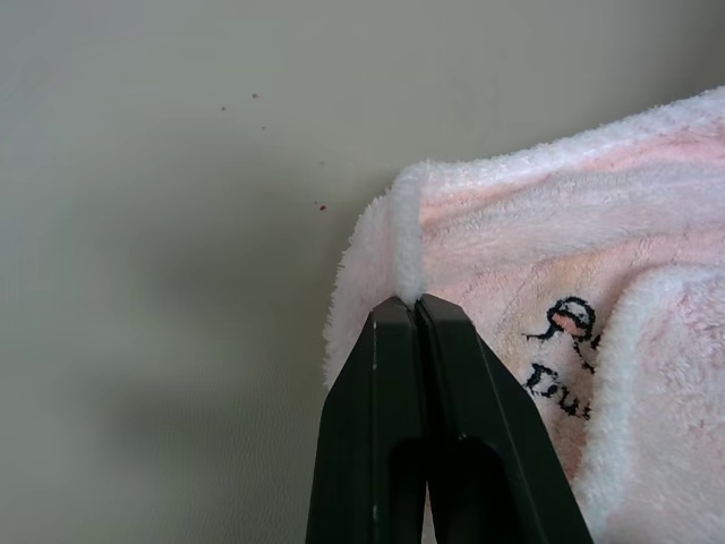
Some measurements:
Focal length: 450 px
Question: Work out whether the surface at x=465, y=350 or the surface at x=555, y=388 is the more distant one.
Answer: surface at x=555, y=388

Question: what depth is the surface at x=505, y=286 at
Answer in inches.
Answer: 4.5

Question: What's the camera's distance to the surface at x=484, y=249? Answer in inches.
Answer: 4.4

